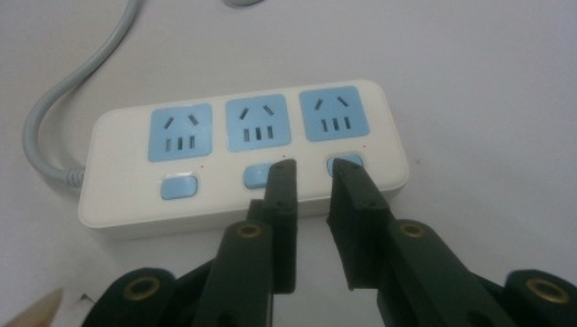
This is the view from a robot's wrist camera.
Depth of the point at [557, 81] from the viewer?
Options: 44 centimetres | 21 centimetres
21 centimetres
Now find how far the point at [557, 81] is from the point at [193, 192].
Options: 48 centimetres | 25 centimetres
25 centimetres
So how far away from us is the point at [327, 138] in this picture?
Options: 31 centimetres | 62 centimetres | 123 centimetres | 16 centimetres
16 centimetres
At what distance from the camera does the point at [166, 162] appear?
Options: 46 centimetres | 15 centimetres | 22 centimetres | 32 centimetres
15 centimetres
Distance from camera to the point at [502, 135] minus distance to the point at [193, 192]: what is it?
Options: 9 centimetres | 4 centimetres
4 centimetres
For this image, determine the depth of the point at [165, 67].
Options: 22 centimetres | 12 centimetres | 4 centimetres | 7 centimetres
22 centimetres
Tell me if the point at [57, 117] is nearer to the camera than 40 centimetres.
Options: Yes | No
Yes
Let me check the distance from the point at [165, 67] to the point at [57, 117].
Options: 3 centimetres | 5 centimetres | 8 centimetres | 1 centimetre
8 centimetres
